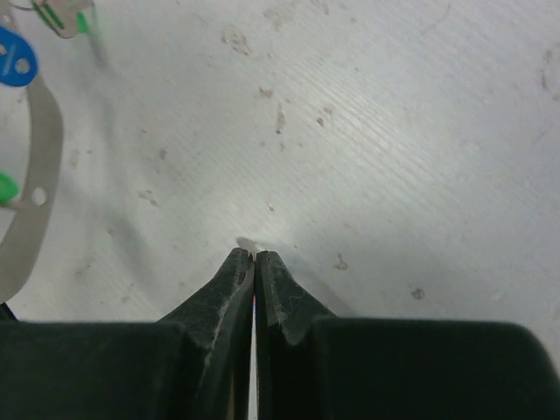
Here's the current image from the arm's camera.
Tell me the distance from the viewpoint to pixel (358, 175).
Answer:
186 millimetres.
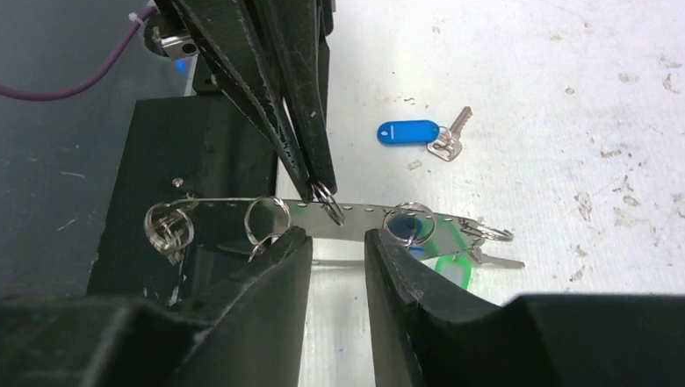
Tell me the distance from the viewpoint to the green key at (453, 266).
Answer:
256 millimetres.
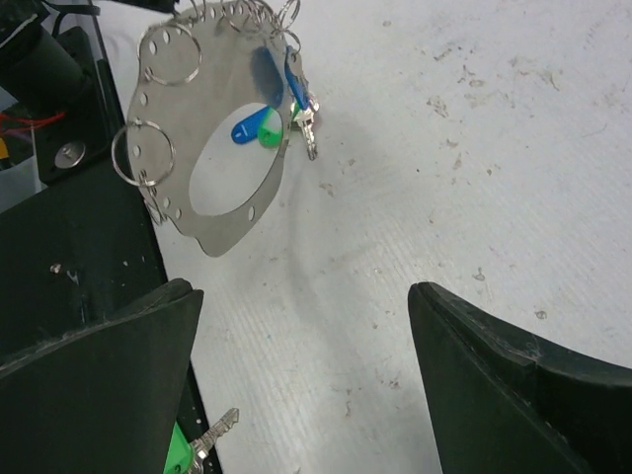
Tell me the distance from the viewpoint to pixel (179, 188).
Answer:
179 millimetres.
